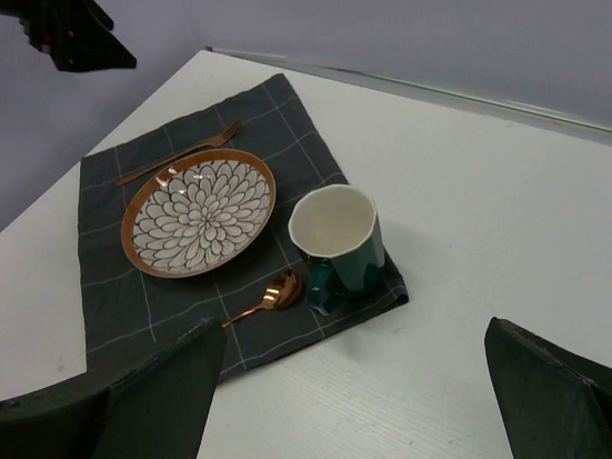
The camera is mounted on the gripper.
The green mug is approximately 7 cm in width.
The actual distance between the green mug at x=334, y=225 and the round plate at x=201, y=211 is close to 25 cm.
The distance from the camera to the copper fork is 67 cm.
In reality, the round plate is 20 cm wide.
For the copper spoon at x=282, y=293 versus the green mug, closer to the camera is the green mug.
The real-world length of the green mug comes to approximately 12 cm.
